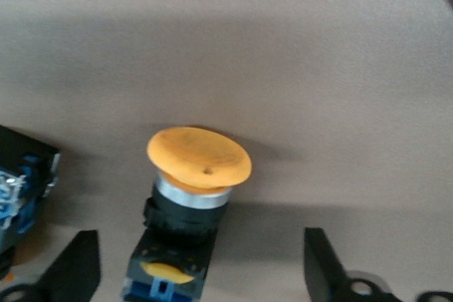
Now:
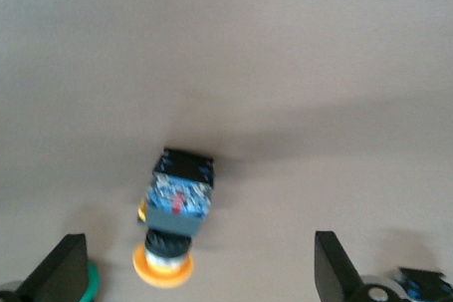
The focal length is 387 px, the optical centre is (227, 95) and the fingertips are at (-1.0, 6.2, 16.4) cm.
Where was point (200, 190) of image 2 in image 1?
[7, 184]
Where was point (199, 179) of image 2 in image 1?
[12, 169]
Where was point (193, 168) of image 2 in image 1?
[15, 154]
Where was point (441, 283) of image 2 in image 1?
out of view
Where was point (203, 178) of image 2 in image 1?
[20, 169]
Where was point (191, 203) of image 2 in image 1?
out of view
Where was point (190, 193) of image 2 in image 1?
out of view
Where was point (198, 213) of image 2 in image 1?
[0, 218]
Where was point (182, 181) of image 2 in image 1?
out of view
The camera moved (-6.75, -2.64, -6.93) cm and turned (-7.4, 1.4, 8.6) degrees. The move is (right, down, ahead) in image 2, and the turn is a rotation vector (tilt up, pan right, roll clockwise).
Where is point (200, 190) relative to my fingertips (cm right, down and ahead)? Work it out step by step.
Match in image 1: (7, 184)
Lens distortion: small
With the camera's turn undone = (7, 184) rotated by (7.4, -1.4, -8.6) degrees = (12, 166)
Disparity in x = 12 - 200 = -188 px
Pixels from centre = 12 - 227 = -215 px
Depth = (focal length * move right - pixels from centre * move ahead) / disparity = (387 * (-6.75) - (-215) * (-6.93)) / (-188) = (-2612.25 - 1489.95) / (-188) = -4102.2 / (-188) = 21.8 cm
Right of the camera = (x - centre x) * depth / focal length = (200 - 227) * 21.8 / 387 = -1.5 cm
Down from the camera = (y - centre y) * depth / focal length = (190 - 95) * 21.8 / 387 = 5.4 cm
Offset = (right, down, depth) - fingertips = (-1.5, 5.4, 21.8) - (-1.0, 6.2, 16.4) = (-0.5, -0.8, 5.4) cm
If I closed now, would that point be between the fingertips? no
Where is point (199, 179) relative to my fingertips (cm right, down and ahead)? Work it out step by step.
Match in image 1: (12, 169)
Lens distortion: small
With the camera's turn undone = (12, 169) rotated by (7.4, -1.4, -8.6) degrees = (14, 151)
Disparity in x = 14 - 199 = -185 px
Pixels from centre = 14 - 227 = -213 px
Depth = (focal length * move right - pixels from centre * move ahead) / disparity = (387 * (-6.75) - (-213) * (-6.93)) / (-185) = (-2612.25 - 1476.09) / (-185) = -4088.34 / (-185) = 22.1 cm
Right of the camera = (x - centre x) * depth / focal length = (199 - 227) * 22.1 / 387 = -1.6 cm
Down from the camera = (y - centre y) * depth / focal length = (179 - 95) * 22.1 / 387 = 4.8 cm
Offset = (right, down, depth) - fingertips = (-1.6, 4.8, 22.1) - (-1.0, 6.2, 16.4) = (-0.6, -1.4, 5.7) cm
If I closed now, would that point be between the fingertips? no
